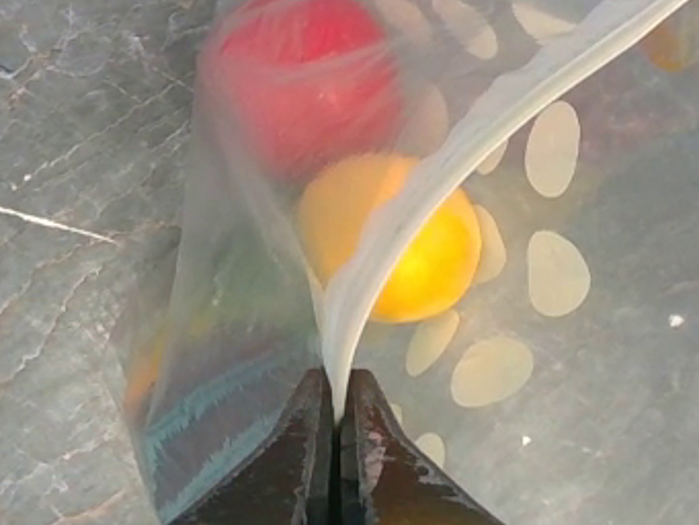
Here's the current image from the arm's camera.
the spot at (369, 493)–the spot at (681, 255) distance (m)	0.351
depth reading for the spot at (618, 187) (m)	0.388
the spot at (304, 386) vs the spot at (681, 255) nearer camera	spot at (304, 386)
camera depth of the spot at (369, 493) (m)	0.088
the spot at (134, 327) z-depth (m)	0.366
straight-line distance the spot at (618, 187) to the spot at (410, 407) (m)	0.146
